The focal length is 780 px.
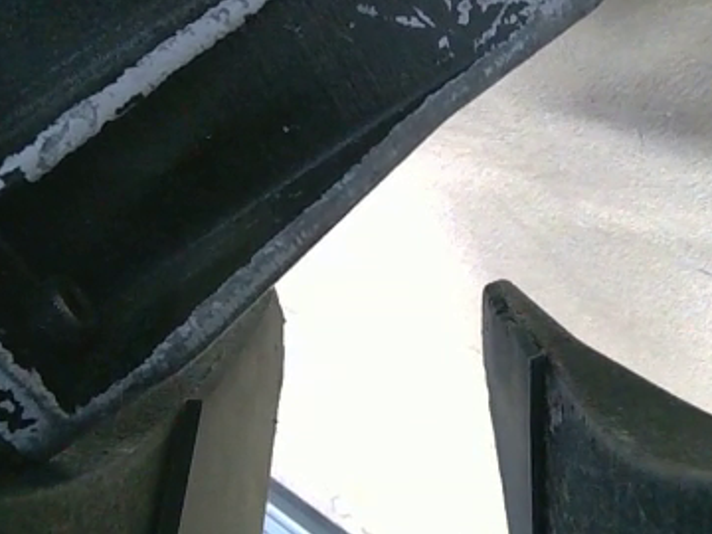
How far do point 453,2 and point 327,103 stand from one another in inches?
0.72

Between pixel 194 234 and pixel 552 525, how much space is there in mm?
53

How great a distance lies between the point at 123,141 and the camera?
7.7 centimetres

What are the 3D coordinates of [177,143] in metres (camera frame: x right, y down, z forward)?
(-0.018, -0.013, 0.079)

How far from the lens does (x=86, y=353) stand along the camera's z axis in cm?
7.6

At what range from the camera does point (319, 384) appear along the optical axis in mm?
350

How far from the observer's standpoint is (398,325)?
27.3cm

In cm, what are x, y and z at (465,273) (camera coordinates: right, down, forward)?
(3.3, 0.2, 23.0)

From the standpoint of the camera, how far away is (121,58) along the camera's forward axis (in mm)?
73

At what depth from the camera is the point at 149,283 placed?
8.1 centimetres

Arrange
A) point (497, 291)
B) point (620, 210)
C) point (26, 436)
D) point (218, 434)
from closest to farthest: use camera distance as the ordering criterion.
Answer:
point (26, 436) → point (218, 434) → point (497, 291) → point (620, 210)

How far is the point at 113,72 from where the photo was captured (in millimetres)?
71

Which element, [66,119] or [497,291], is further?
[497,291]

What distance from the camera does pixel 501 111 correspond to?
0.184 metres

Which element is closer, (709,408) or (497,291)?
(497,291)

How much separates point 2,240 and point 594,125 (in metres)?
0.129

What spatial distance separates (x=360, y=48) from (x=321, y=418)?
30.2cm

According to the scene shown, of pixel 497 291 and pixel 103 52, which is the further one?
pixel 497 291

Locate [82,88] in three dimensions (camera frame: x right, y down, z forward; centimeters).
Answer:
(-2.5, -1.7, 7.2)

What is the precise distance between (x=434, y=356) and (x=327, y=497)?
185mm

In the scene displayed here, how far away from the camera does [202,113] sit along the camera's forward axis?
0.079 meters

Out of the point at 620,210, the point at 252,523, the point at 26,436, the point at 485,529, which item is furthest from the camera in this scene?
the point at 485,529
